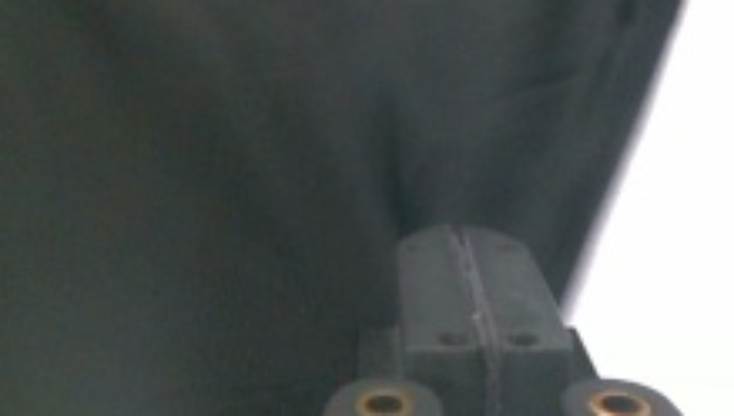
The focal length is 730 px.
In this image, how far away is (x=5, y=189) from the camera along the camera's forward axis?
18.5 cm

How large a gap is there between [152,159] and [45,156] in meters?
0.03

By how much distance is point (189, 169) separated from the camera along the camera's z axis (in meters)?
0.19

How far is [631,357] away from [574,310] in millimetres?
15

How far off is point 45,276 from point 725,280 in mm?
156

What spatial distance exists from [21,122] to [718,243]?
172 millimetres

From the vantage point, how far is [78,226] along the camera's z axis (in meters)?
0.18

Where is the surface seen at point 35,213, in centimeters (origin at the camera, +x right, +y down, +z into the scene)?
(-8.2, 0.1, 18.3)

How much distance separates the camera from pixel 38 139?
0.625 ft

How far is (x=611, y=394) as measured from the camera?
7.2cm

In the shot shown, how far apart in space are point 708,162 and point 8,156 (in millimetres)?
171

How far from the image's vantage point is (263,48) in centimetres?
19.4

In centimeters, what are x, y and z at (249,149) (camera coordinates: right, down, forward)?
(-3.0, -1.5, 18.7)

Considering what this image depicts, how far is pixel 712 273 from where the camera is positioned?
151 millimetres

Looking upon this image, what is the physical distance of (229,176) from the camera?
18.5cm

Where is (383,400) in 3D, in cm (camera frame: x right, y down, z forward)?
(0.2, 2.0, 7.3)

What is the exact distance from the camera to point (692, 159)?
0.539 ft
